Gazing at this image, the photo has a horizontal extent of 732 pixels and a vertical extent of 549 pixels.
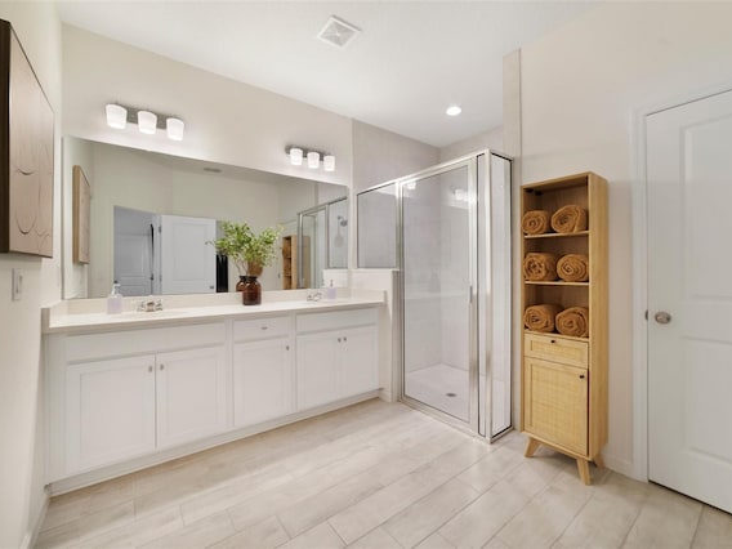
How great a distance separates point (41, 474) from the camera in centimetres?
172

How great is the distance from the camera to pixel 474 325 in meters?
2.46

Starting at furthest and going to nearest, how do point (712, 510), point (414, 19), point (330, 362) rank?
1. point (330, 362)
2. point (414, 19)
3. point (712, 510)

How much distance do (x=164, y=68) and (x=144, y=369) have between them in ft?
7.14

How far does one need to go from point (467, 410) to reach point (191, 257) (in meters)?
2.49

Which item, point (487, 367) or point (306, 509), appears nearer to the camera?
point (306, 509)

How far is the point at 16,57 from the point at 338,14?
1631mm

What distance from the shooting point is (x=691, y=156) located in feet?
5.42

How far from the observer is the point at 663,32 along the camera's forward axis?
5.71ft

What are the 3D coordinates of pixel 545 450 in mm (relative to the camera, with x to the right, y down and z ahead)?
(1204, 1175, 2175)

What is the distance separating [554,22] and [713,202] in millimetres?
1486

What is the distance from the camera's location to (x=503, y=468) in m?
1.99

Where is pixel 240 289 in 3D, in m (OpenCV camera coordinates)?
(-1.02, 0.12, 2.77)

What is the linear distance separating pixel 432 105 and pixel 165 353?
3.03m

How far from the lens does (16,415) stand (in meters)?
1.32

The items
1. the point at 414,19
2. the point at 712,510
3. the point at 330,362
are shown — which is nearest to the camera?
the point at 712,510

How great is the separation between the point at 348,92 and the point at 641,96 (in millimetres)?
2160

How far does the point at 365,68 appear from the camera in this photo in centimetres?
264

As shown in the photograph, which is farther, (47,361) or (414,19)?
(414,19)

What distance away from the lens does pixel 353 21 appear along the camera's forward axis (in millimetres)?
2153

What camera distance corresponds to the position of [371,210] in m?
3.47

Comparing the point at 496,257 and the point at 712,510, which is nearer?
the point at 712,510

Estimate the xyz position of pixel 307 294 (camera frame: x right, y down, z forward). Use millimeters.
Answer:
(-554, 191, 3209)
